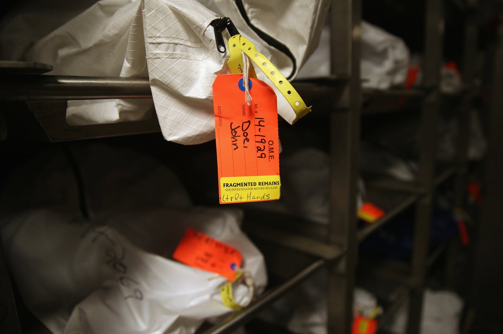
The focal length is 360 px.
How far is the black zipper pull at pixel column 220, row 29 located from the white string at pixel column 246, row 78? It comes to 5.2 cm.
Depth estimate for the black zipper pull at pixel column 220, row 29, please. That's 34.3 cm.
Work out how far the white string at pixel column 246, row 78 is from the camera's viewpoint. Around 35.1 cm.
